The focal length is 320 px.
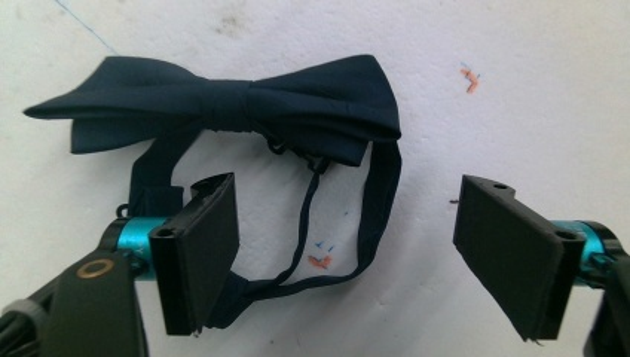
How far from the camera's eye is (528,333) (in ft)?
0.23

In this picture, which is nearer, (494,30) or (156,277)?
(156,277)

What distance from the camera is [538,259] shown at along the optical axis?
67mm

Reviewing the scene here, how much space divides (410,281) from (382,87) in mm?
75

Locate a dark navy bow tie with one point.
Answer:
(238,101)

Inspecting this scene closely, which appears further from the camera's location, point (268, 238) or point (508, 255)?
point (268, 238)

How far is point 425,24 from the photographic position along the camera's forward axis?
0.14 meters

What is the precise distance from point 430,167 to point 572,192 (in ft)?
0.19

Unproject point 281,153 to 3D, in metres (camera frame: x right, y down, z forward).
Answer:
(-0.014, -0.010, 0.135)

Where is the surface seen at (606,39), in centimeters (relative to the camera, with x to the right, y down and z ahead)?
(12.7, -6.0, 14.0)

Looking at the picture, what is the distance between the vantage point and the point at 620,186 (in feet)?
0.42

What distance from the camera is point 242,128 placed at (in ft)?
0.39

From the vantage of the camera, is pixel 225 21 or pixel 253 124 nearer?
pixel 253 124

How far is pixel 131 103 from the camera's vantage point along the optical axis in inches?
4.20

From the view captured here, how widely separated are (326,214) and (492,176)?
70 millimetres

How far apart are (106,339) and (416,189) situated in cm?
11.3

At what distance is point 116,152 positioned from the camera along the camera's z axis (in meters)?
0.14

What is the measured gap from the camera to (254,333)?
0.407ft
